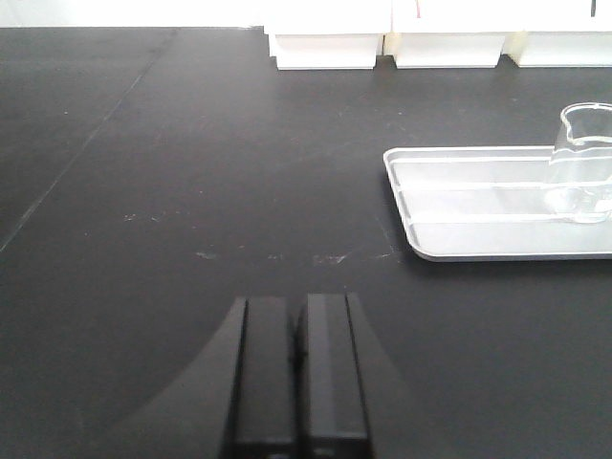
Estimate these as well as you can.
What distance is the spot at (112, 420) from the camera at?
23.5 centimeters

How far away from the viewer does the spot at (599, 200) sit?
35.0 centimeters

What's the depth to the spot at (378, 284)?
30.4 centimeters

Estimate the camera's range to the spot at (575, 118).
34.2 centimeters

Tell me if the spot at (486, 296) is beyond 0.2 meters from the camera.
yes

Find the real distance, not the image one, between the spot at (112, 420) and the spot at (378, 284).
17.0 centimeters

